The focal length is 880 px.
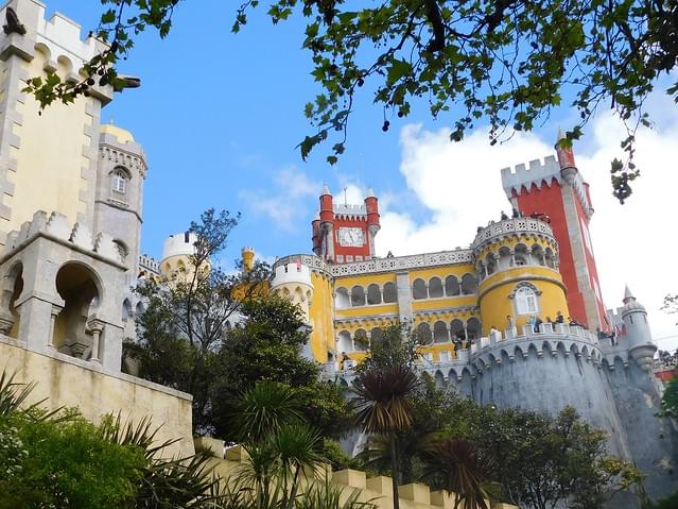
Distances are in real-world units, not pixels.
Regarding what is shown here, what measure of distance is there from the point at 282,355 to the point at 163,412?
11707 millimetres

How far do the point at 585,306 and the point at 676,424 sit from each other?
1428 cm

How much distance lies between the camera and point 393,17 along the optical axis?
10.1 m

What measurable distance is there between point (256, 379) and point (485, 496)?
27.8ft

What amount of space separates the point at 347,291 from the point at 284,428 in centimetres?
4513

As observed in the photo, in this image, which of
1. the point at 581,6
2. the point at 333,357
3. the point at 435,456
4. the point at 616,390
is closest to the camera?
the point at 581,6

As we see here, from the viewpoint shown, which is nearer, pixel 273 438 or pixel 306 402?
pixel 273 438

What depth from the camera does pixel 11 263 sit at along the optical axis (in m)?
17.2

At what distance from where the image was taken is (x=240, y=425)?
21.0 meters

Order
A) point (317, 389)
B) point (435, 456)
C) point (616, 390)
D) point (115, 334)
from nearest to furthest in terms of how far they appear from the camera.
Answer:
point (115, 334) → point (435, 456) → point (317, 389) → point (616, 390)

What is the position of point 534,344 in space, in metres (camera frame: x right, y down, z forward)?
(10.94, 5.05, 49.31)

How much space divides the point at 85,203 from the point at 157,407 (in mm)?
5079

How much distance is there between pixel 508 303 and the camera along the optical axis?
55.6 metres

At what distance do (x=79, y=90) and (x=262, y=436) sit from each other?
12283mm

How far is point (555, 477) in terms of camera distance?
120 ft

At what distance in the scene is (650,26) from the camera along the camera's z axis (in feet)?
33.7

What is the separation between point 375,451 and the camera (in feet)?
87.8

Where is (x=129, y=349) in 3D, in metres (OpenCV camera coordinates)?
(-6.33, 2.86, 26.64)

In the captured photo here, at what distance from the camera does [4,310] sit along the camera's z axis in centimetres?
1720

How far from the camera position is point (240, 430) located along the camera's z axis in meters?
20.8

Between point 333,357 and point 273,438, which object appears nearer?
point 273,438

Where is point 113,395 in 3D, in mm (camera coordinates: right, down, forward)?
(-4221, 2636, 16438)
